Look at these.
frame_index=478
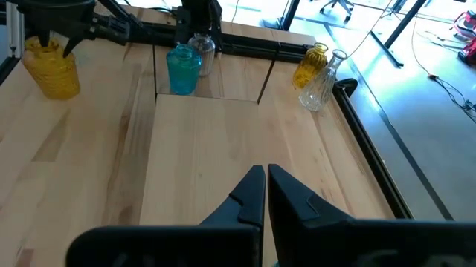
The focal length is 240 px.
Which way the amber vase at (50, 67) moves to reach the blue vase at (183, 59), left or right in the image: right.
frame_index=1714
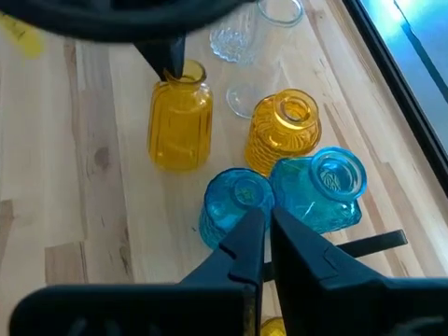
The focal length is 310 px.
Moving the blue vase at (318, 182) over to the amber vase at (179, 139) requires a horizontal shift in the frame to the left.
